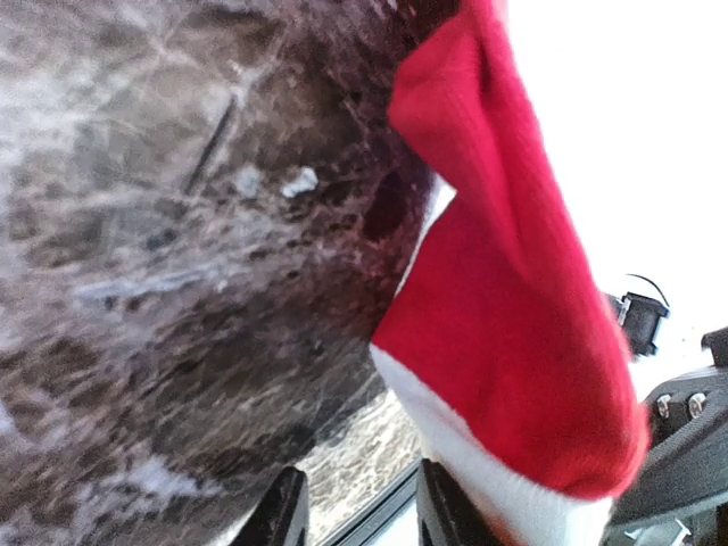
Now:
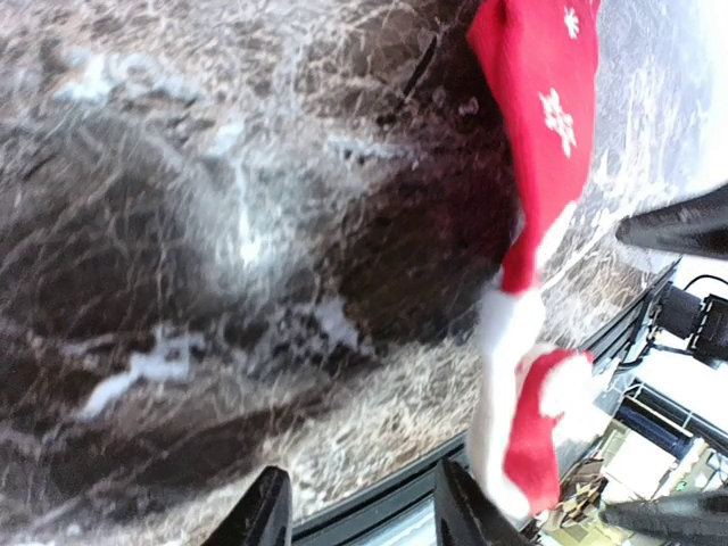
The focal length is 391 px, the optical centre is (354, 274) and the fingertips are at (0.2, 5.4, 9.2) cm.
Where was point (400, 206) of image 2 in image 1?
[210, 342]
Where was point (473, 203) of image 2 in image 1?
[323, 302]
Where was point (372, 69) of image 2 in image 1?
[127, 173]
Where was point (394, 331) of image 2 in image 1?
[242, 464]
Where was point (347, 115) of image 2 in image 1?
[99, 251]
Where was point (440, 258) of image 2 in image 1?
[286, 377]
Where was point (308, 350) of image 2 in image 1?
[138, 511]
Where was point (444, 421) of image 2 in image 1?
[337, 508]
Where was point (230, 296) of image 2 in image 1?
[21, 487]
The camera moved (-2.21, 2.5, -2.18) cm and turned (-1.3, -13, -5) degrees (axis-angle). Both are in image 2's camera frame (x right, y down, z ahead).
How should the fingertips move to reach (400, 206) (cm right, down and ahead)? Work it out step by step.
Same point in image 1: (210, 342)
Lens distortion: small
With the camera's turn undone = (210, 342) rotated by (1.3, 13, 5) degrees = (300, 321)
Shift in y = 321 - 206 = 115 px
Pixels from centre = 321 - 274 = 47 px
Depth = (focal length * move down - pixels from centre * move ahead) / shift = (391 * 2.5 - 47 * (-2.18)) / 115 = (977.5 - (-102.46)) / 115 = 1079.96 / 115 = 9.4 cm
Right of the camera = (x - centre x) * depth / focal length = (400 - 354) * 9.4 / 391 = 1.1 cm
Down from the camera = (y - centre y) * depth / focal length = (206 - 274) * 9.4 / 391 = -1.6 cm
From the fingertips = (right, down, depth) - fingertips = (1.1, -1.6, 9.4) - (0.2, 5.4, 9.2) = (0.9, -7.0, 0.2) cm
Would the fingertips close on that exact spot? no
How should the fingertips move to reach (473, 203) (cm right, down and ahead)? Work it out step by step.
Same point in image 1: (323, 302)
Lens distortion: small
With the camera's turn undone = (323, 302) rotated by (1.3, 13, 5) degrees = (410, 294)
Shift in y = 294 - 203 = 91 px
Pixels from centre = 294 - 274 = 20 px
Depth = (focal length * move down - pixels from centre * move ahead) / shift = (391 * 2.5 - 20 * (-2.18)) / 91 = (977.5 - (-43.6)) / 91 = 1021.1 / 91 = 11.2 cm
Right of the camera ~ 3.6 cm
Down from the camera ~ -2.1 cm
From the fingertips = (right, down, depth) - fingertips = (3.6, -2.1, 11.2) - (0.2, 5.4, 9.2) = (3.4, -7.5, 2.0) cm
Would the fingertips close on that exact spot? no
